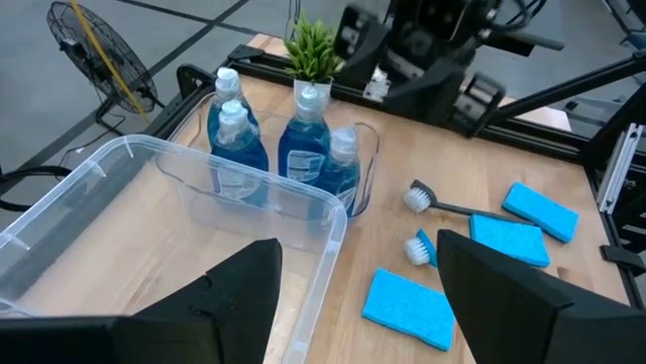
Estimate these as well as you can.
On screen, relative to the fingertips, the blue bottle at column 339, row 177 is higher.
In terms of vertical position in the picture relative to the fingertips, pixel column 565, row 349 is further down.
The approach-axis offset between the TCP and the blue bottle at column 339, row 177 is 24 centimeters.
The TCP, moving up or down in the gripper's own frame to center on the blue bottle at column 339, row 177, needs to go 6 centimeters down.
